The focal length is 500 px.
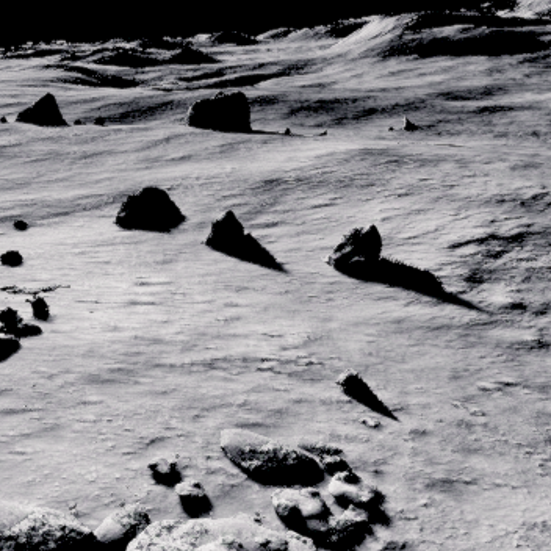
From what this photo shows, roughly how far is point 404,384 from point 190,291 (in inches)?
414

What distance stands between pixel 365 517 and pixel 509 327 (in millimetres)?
13377

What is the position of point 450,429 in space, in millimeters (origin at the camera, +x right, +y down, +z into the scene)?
(4305, 3848, 12398)

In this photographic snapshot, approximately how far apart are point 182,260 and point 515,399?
18.4 meters

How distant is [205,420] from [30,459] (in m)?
3.73

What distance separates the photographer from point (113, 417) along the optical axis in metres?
10.8

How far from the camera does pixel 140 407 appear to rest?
11.4m

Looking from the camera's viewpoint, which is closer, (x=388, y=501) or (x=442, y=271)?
(x=388, y=501)

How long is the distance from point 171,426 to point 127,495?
2451 millimetres

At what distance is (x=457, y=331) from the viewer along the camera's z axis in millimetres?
19051

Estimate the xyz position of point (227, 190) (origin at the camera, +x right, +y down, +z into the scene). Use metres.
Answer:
(-4.54, -7.84, 47.02)

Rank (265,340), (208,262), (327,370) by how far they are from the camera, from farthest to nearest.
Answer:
(208,262) → (265,340) → (327,370)

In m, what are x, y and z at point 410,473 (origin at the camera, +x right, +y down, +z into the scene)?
(2.79, 4.12, 10.28)

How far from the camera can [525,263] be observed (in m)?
26.7

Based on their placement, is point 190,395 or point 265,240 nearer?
point 190,395

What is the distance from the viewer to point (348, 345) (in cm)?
1711

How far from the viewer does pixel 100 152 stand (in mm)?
73897

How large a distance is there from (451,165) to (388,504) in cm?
4763

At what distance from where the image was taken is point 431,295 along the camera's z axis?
75.1 ft

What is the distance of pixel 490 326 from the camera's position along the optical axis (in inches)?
774

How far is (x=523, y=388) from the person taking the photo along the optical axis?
15.0 m

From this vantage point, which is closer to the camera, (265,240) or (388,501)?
(388,501)

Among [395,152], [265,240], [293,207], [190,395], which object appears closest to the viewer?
[190,395]
